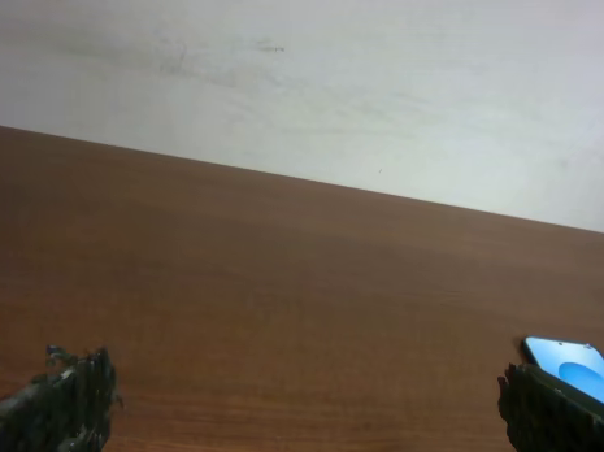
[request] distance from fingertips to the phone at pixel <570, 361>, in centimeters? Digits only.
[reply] 37
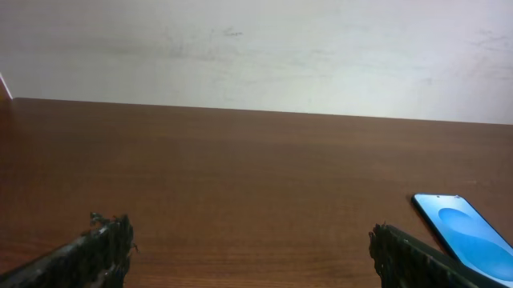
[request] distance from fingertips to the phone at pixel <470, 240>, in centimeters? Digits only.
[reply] 36
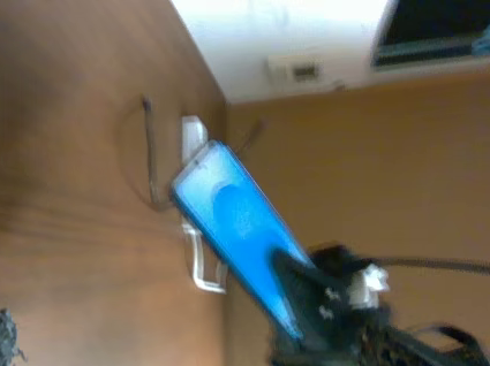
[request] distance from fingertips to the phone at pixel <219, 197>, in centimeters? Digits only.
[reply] 20
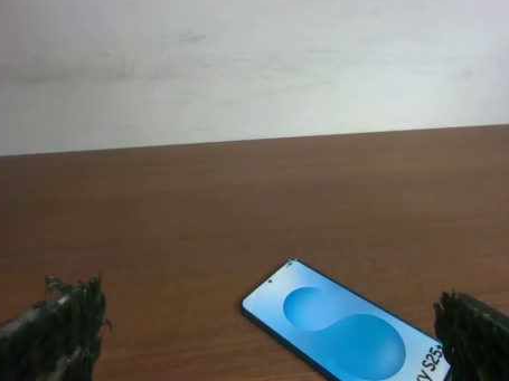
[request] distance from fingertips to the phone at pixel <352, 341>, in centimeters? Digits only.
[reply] 21
